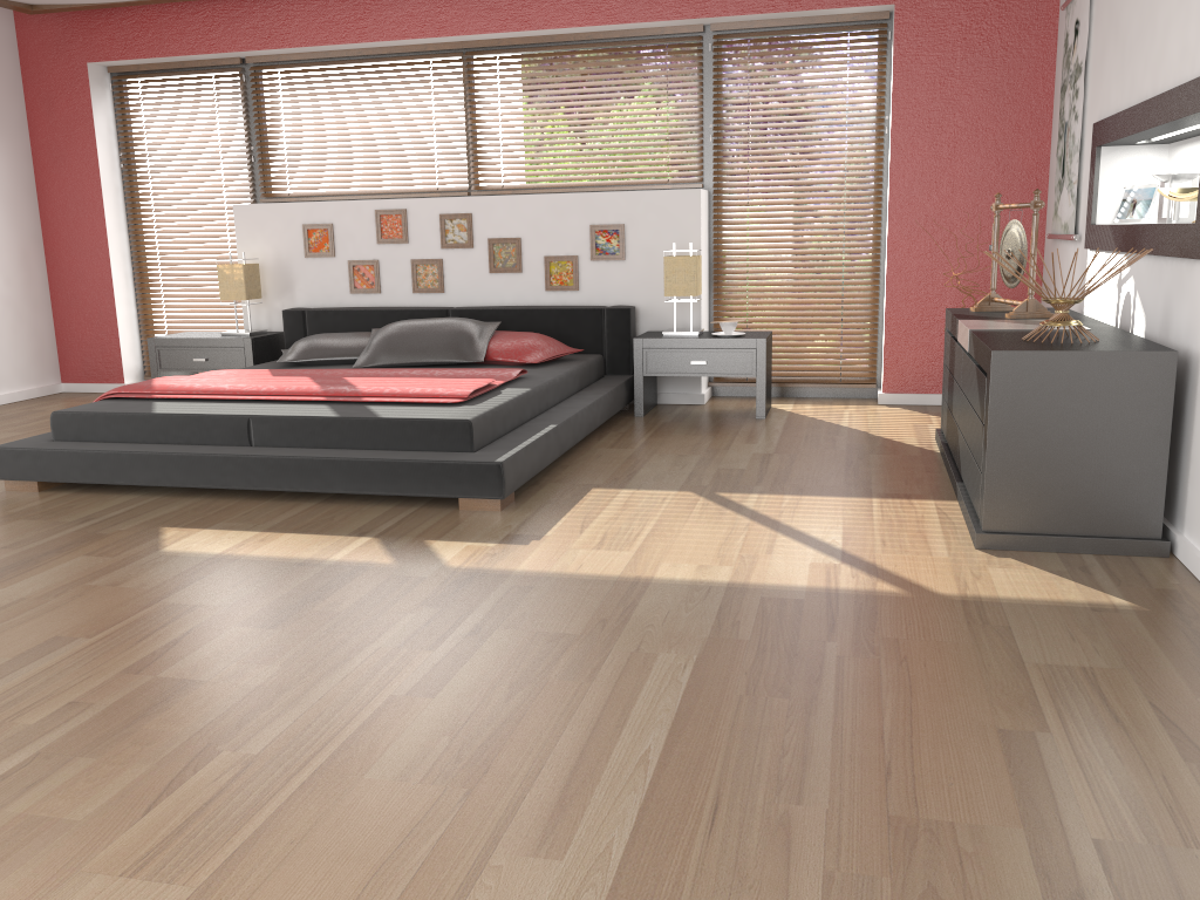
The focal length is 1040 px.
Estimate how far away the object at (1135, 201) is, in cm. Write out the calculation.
Edges: (1113, 221), (1156, 186)
Physical span: about 21.5 cm
Apparent span = sqrt((1156 - 1113)^2 + (221 - 186)^2) = 55 px
Distance = focal length * physical span / apparent span = 1040 * 21.5 / 55 = 406.5 cm
